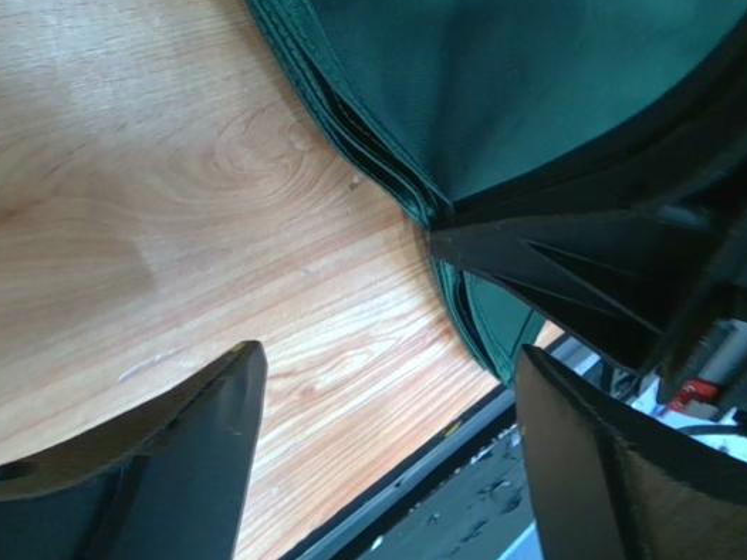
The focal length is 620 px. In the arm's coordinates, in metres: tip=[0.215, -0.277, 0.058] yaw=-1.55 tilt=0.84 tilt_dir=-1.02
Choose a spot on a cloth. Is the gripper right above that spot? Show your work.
Cloth: pixel (473, 47)
Where the gripper would land: (257, 275)
Offset right in the picture ~ 0.089 m
Offset up in the picture ~ 0.058 m
Picture right, in the arm's axes = (cos(yaw), sin(yaw)) = (cos(-1.55), sin(-1.55)) = (0.021, -1.000)
Picture up, in the arm's axes = (-sin(yaw), cos(yaw)) = (1.000, 0.021)
Move = offset right * picture right + offset up * picture up = 0.089 * (0.021, -1.000) + 0.058 * (1.000, 0.021) = (0.060, -0.088) m
New position = tip + move = (0.215, -0.277) + (0.060, -0.088) = (0.275, -0.365) m
Length of the move = sqrt(0.060**2 + (-0.088)**2) = 0.107 m
Lined up (within 0.02 m)? 0.107 >= 0.02, so no
